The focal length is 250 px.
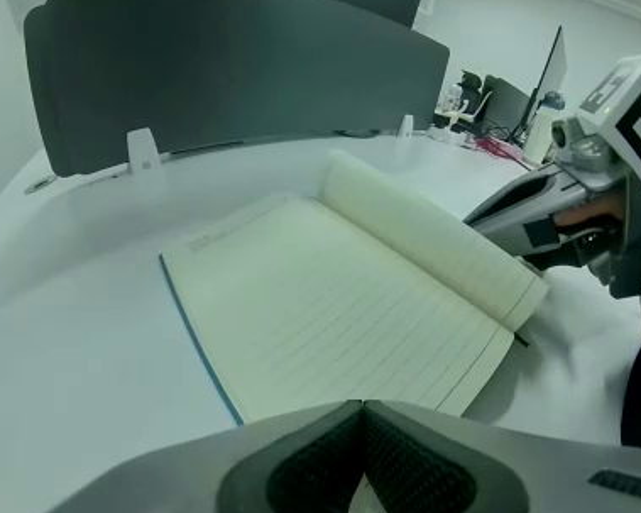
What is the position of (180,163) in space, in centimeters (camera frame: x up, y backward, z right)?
(14.0, -36.1, -21.2)

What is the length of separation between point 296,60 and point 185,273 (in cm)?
39.1

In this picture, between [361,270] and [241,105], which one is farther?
[241,105]

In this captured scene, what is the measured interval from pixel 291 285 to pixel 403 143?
1.735 ft

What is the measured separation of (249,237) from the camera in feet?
0.70

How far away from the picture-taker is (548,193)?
130 mm

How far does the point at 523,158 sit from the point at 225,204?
35.32 inches

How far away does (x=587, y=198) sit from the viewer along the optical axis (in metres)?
0.10

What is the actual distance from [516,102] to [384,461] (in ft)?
4.40

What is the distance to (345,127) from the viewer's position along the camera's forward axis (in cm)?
51.5

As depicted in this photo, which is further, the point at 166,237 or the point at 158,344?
the point at 166,237

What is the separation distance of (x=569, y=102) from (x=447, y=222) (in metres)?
4.26

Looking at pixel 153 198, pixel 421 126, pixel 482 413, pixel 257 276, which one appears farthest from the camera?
pixel 421 126

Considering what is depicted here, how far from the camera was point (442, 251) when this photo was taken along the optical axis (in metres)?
0.17

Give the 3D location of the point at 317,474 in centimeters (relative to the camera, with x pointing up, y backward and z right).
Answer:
(-6.9, -6.5, -0.3)

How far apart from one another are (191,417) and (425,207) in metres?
0.20

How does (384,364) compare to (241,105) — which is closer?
(384,364)

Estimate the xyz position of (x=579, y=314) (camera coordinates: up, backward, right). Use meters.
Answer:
(-0.050, -0.161, 0.235)

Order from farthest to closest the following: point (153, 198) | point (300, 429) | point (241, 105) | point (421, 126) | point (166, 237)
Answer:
point (421, 126) > point (241, 105) > point (153, 198) > point (166, 237) > point (300, 429)

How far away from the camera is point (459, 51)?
2.99m

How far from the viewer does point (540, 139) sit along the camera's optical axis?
1.950ft

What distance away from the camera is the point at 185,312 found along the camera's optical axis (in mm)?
153

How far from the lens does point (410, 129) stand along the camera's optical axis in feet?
1.98
